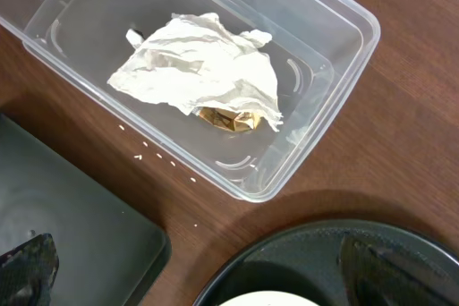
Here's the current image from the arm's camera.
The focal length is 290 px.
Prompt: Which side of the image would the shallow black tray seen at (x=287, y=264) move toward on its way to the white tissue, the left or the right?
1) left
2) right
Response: 1

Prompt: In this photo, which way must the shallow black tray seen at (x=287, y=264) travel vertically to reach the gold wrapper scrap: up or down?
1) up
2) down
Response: 1

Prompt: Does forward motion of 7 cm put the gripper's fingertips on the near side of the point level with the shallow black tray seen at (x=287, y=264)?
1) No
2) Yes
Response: 2

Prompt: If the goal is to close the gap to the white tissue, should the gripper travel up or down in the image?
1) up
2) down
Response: 1

